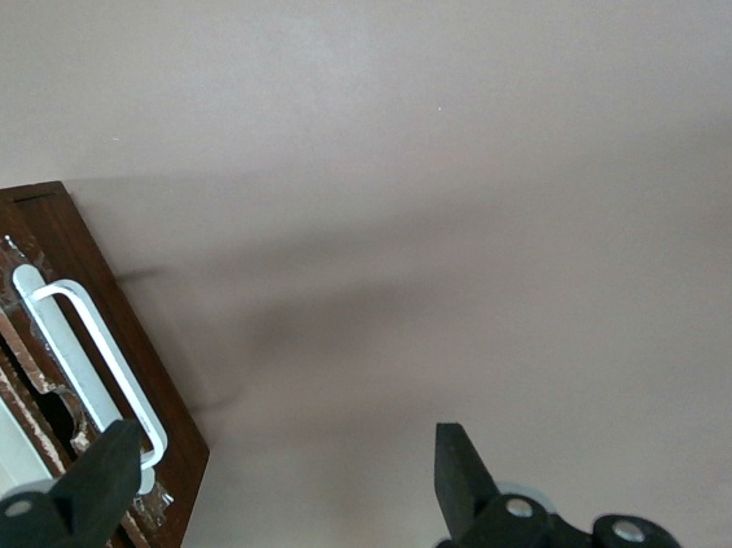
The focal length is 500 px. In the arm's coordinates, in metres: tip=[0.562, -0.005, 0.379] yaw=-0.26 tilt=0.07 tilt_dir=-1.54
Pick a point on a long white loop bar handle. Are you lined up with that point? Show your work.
Long white loop bar handle: at (30, 285)
Spot straight below the gripper: (299, 209)
Error right in the image ≈ -0.217 m
Error up in the image ≈ -0.036 m
Image right, in the arm's axes = (cos(yaw), sin(yaw)) = (cos(-0.26), sin(-0.26)) = (0.966, -0.257)
Image up, in the arm's axes = (-sin(yaw), cos(yaw)) = (0.257, 0.966)
Move = error right · image right + error up · image up = -0.217 · (0.966, -0.257) + (-0.036) · (0.257, 0.966) = (-0.219, 0.021) m
Target = tip + move = (0.562, -0.005) + (-0.219, 0.021) = (0.343, 0.016) m
Distance to move = √((-0.219)² + 0.021²) = 0.220 m
Lined up (within 0.02 m)? 0.220 ≥ 0.02, so no
